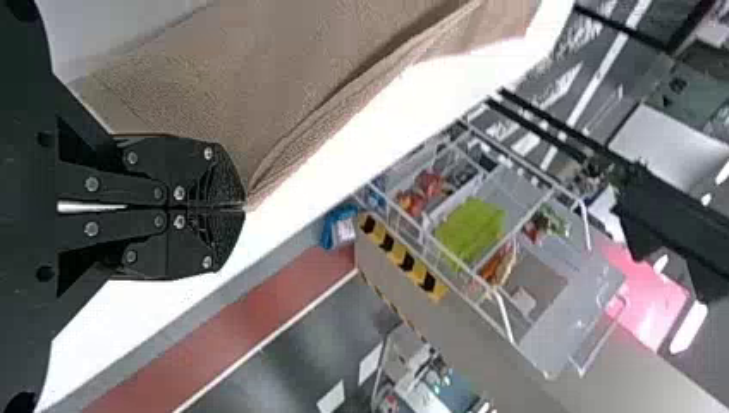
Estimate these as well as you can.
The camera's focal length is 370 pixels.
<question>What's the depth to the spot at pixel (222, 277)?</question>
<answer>560 mm</answer>
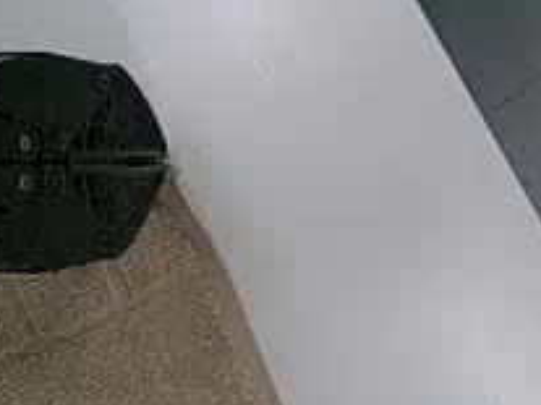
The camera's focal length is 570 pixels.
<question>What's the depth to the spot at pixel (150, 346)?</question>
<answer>200 mm</answer>
